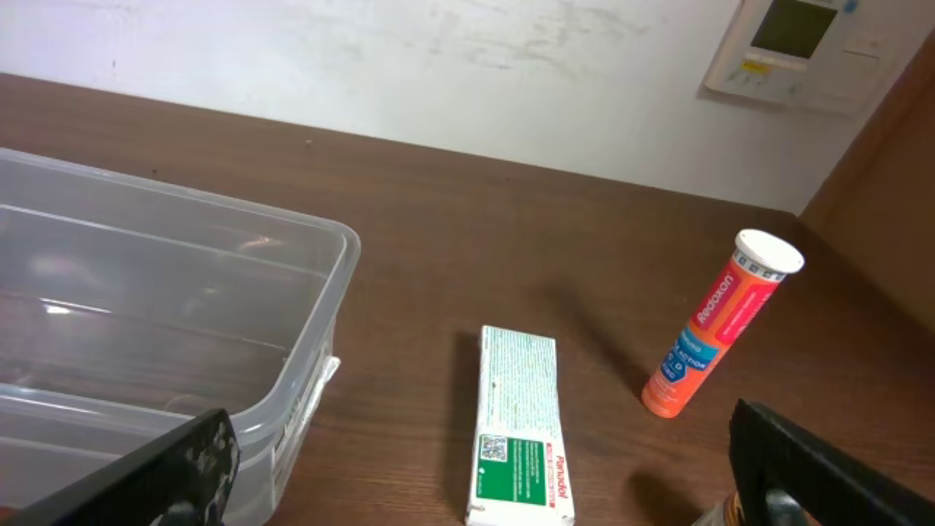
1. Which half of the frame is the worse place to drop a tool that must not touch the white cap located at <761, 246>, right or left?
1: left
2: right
2
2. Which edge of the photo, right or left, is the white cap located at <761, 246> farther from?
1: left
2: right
1
